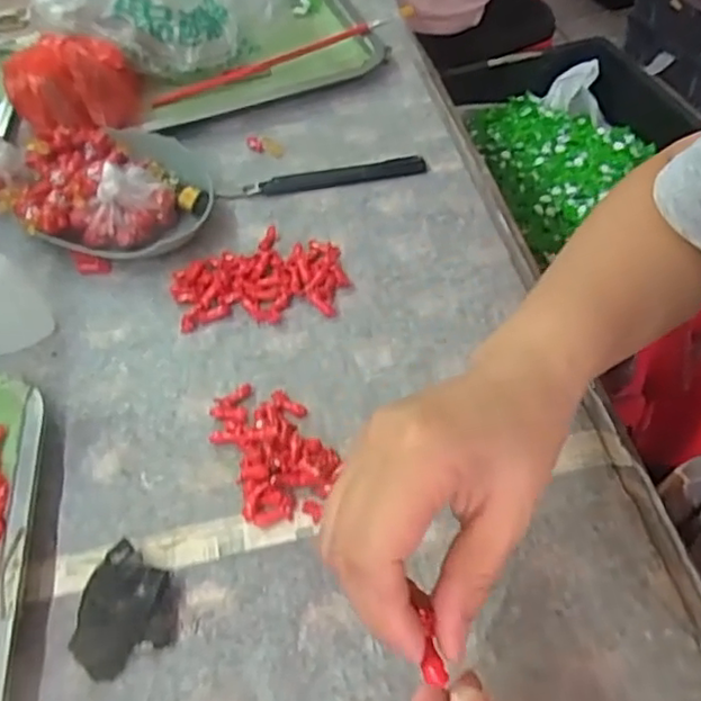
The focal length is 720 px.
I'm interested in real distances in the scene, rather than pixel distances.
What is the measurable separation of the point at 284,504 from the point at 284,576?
36 millimetres

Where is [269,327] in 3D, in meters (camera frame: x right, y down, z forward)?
(-0.052, -0.015, 0.453)

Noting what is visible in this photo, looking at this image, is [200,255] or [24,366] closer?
[24,366]

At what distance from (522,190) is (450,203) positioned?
0.38m

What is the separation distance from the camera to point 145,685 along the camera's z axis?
326 mm

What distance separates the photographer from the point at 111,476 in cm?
39.3

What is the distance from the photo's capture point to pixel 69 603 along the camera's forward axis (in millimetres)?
351

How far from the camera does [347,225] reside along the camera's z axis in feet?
1.64

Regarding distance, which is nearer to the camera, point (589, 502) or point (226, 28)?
point (589, 502)

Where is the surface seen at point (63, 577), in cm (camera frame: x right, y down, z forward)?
(-14.4, 11.3, 36.2)

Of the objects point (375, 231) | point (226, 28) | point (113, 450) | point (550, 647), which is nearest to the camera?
point (550, 647)

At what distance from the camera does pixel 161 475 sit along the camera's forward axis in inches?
15.49

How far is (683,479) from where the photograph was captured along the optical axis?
17.51 inches

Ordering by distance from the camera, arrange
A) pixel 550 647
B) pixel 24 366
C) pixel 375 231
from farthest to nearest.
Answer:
pixel 375 231 > pixel 24 366 > pixel 550 647

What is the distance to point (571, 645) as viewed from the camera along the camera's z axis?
0.32 m

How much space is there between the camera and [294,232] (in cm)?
50.5

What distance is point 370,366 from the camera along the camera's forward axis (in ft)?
1.40

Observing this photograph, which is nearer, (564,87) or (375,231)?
(375,231)

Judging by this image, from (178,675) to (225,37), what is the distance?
516mm

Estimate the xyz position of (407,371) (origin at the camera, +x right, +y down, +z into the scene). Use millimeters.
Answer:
(33, 12, 419)

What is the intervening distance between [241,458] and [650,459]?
29.10 inches

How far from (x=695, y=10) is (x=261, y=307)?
5.218 feet

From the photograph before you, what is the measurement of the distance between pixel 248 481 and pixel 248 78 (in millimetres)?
410
